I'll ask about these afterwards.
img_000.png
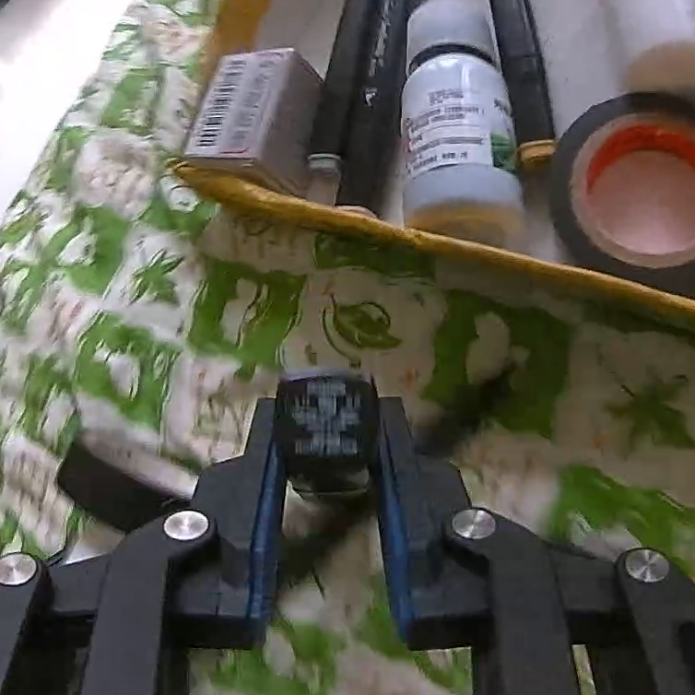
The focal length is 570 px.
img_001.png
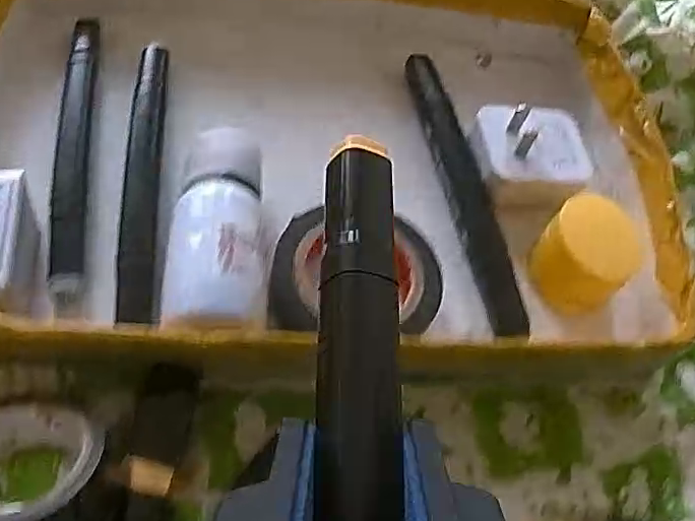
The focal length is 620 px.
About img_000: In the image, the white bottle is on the right.
